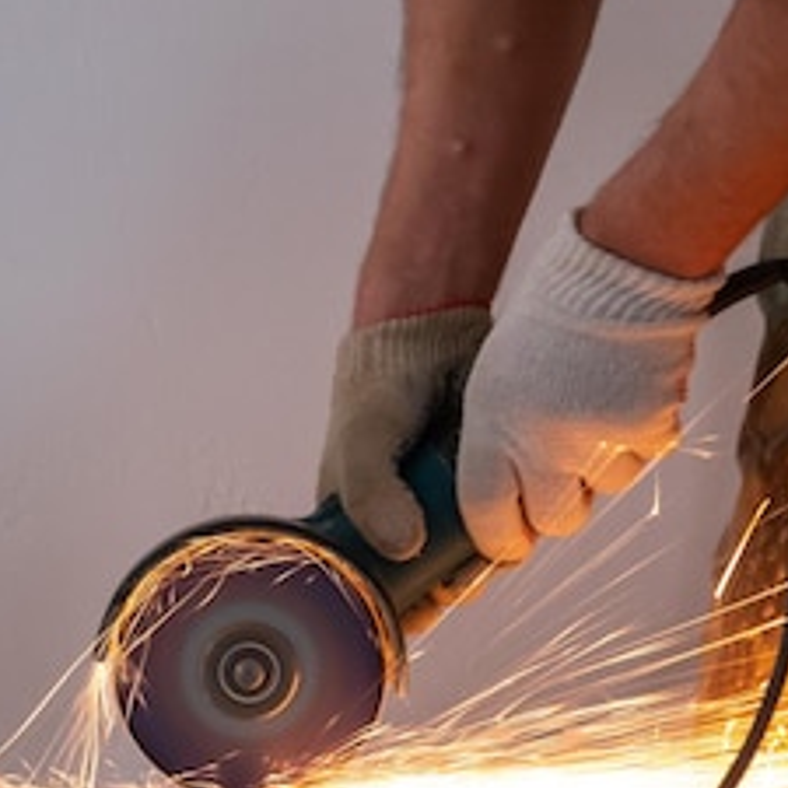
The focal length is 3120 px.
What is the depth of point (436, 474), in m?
1.41
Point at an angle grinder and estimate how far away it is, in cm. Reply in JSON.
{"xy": [302, 618], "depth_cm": 136.6}
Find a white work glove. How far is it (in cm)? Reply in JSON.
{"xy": [572, 390], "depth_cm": 133.8}
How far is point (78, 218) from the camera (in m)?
1.73
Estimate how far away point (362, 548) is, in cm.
138.4
